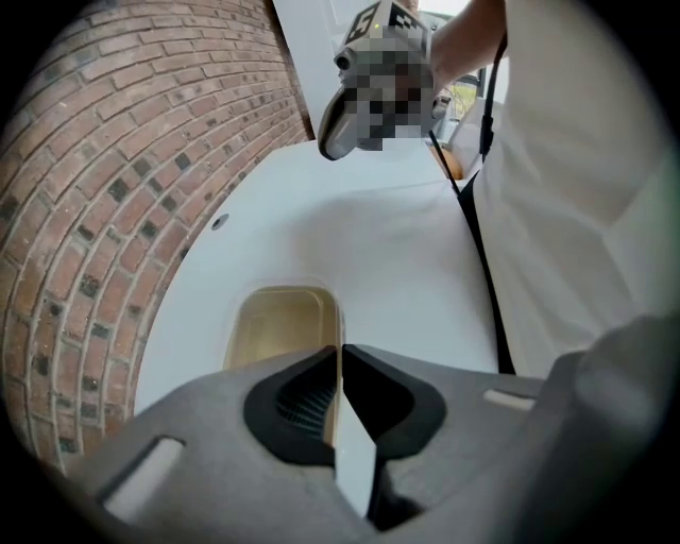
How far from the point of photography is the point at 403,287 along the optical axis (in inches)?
7.29

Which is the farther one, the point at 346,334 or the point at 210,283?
the point at 210,283

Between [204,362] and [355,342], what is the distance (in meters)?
0.219

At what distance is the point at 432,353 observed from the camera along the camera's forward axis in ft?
0.464

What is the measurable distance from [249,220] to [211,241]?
10.7 cm

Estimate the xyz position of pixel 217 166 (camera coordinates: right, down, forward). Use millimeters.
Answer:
(-386, -327, 378)

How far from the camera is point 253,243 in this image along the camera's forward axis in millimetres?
274

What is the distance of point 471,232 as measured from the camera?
0.208m

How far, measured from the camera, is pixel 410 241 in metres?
0.216

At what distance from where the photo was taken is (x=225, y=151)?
1.288 ft

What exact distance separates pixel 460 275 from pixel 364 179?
26.7 cm

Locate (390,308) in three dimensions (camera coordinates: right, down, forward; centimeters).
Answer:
(5.7, 4.4, 17.5)

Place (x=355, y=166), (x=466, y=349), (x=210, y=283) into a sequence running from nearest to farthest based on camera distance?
(x=466, y=349)
(x=210, y=283)
(x=355, y=166)

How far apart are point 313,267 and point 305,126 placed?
3.891 ft

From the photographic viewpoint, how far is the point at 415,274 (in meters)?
0.190

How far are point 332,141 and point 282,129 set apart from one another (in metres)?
0.850

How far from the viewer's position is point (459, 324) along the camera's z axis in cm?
15.0

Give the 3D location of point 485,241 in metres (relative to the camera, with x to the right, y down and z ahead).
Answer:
(0.196, -0.038, 0.172)

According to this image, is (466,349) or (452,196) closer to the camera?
(466,349)

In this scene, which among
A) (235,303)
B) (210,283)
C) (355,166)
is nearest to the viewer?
(235,303)

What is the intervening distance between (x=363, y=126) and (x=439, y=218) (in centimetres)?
18.1

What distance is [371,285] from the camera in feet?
0.636

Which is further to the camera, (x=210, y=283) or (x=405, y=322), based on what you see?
(x=210, y=283)
